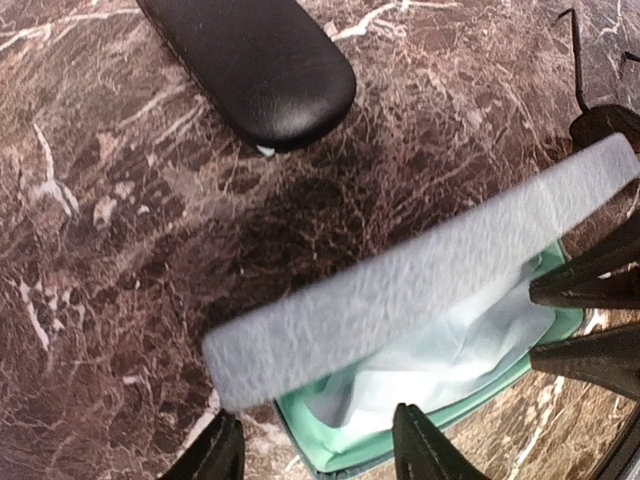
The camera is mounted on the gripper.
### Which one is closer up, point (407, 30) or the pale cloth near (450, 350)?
pale cloth near (450, 350)

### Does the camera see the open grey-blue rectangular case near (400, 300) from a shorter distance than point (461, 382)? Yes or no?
Yes

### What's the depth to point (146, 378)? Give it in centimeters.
13.9

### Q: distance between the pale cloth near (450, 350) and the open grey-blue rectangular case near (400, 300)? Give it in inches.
3.4

